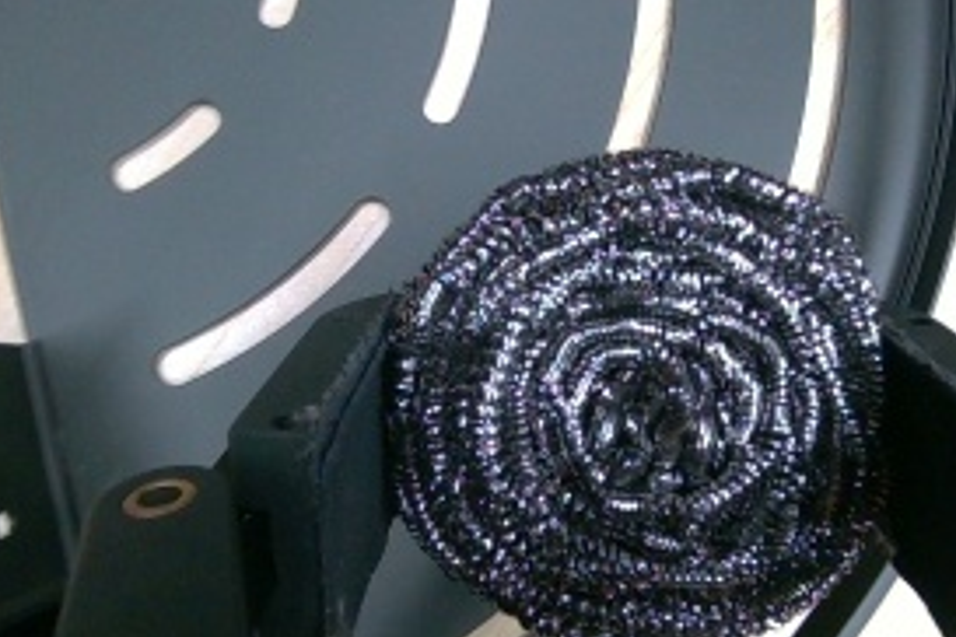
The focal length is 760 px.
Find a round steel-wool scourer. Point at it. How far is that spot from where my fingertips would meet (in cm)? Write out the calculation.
Where the fingertips would meet: at (618, 351), depth: about 11.4 cm
Round steel-wool scourer: at (639, 365), depth: about 8.1 cm
Forward = object depth - fingertip depth = 8.1 - 11.4 = -3.3 cm
Right of the fingertips: about -0.1 cm
Down from the fingertips: about -0.1 cm
Distance = sqrt(forward^2 + right^2 + down^2) = sqrt((-3.3)^2 + (-0.1)^2 + (-0.1)^2) = 3.3 cm
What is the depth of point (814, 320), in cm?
8.3
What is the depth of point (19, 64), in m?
0.158
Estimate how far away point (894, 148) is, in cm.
17.2
